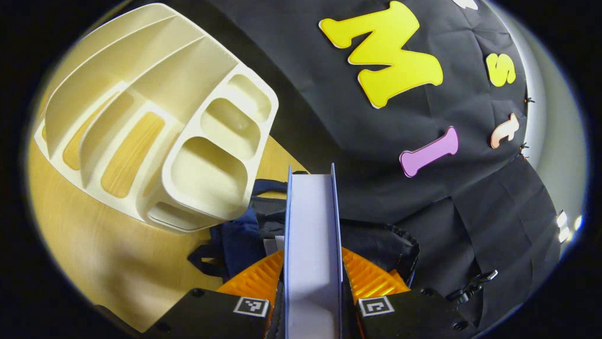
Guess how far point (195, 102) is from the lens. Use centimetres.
26.5 cm
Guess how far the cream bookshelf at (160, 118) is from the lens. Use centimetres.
26.6 cm
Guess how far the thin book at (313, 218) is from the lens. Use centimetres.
12.2 cm
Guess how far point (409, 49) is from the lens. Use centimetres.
35.7 cm
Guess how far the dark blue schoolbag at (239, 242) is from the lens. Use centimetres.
28.7 cm
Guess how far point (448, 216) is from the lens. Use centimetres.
78.6 cm
